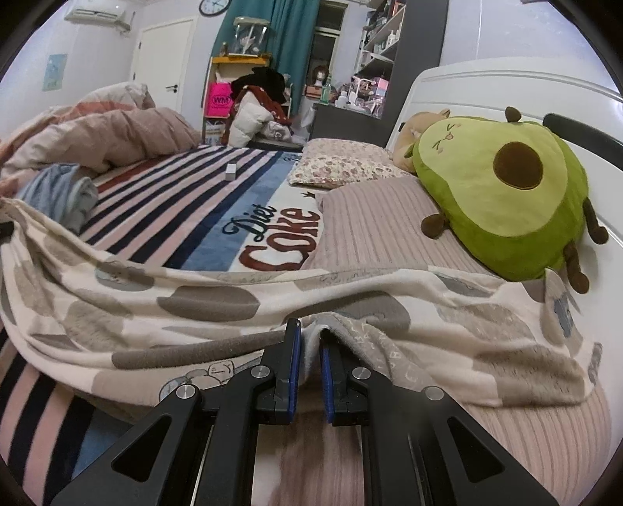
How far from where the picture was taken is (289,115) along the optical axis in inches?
86.09

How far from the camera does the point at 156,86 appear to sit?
199.1 cm

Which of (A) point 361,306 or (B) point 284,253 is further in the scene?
(B) point 284,253

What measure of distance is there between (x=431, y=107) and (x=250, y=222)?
0.867 metres

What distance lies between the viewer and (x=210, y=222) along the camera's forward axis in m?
0.415

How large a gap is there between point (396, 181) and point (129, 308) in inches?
19.46

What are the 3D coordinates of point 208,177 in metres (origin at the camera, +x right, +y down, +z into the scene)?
(-0.285, -0.254, 0.626)

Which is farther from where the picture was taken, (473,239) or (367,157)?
(367,157)

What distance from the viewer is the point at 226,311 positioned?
213 mm

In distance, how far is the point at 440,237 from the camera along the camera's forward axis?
0.309 metres

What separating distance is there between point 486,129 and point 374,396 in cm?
44.1

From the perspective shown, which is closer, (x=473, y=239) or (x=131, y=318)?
(x=131, y=318)

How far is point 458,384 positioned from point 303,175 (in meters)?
0.618

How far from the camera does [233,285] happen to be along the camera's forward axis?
243mm

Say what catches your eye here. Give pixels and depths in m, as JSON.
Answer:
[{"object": "ribbed pillow", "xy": [374, 222], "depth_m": 0.329}, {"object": "striped blanket", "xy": [187, 202], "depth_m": 0.471}]

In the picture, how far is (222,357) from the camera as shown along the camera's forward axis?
16.4 cm

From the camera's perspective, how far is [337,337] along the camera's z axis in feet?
0.338

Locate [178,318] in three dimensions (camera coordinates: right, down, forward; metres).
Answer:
(-0.124, 0.053, 0.207)
